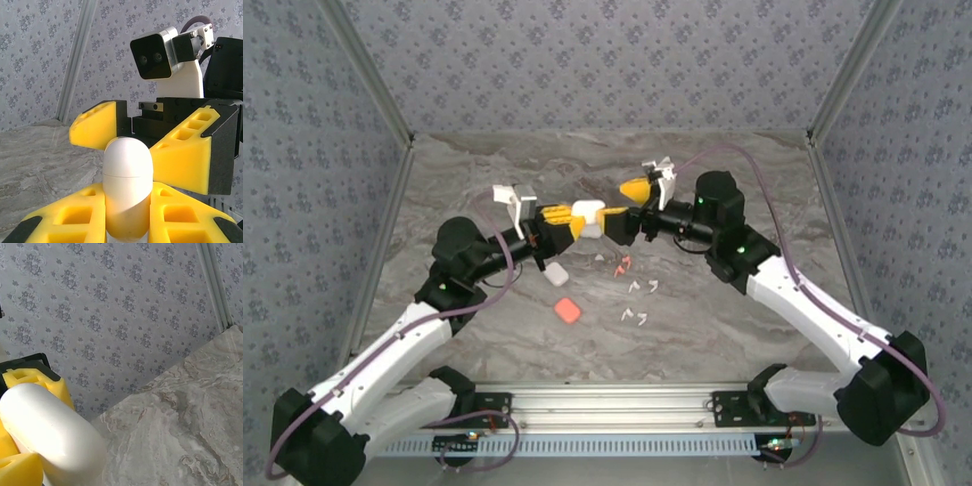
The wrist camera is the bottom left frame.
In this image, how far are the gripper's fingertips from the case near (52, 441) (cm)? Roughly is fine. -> roughly 4cm
